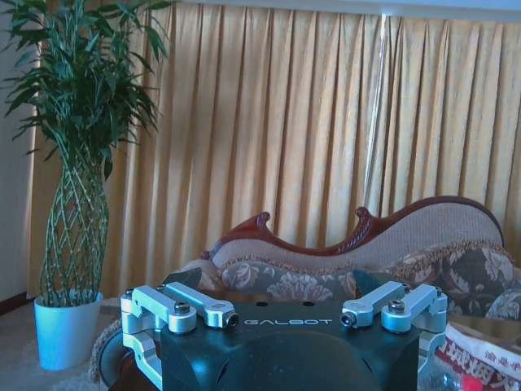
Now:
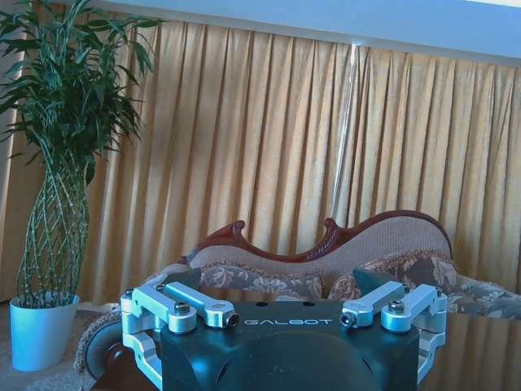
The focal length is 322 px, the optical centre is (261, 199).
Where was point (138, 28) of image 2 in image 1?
[152, 12]
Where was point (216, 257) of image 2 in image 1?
[240, 251]
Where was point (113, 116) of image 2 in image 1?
[127, 106]
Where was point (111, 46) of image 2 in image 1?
[123, 32]
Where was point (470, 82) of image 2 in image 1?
out of view
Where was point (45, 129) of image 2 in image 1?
[59, 123]
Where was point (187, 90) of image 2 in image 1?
[205, 77]
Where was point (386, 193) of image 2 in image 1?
[423, 178]
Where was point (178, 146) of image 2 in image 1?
[198, 136]
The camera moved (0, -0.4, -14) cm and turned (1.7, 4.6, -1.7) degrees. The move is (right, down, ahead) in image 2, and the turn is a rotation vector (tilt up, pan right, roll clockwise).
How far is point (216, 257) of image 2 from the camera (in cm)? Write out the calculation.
Match in image 1: (240, 251)
Lens distortion: small
Without the rotation = (240, 251) rotated by (-1.7, -4.6, 1.7) degrees = (212, 260)
Shift in x = 212 - 216 = -4 px, too small to triangulate
Depth by eye ≈ 187.0 cm
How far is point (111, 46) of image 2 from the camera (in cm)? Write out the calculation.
Match in image 1: (123, 32)
Lens distortion: small
Without the rotation = (123, 32) rotated by (-1.7, -4.6, 1.7) degrees = (99, 33)
Shift in y = 33 - 46 = -13 px
Pixels from centre = 33 - 199 = -166 px
Depth = (focal length × move down - pixels from centre × move ahead) / shift = (322 × (-0.4) - (-166) × (-14)) / (-13) = (-128.8 - 2324) / (-13) = -2452.8 / (-13) = 188.7 cm
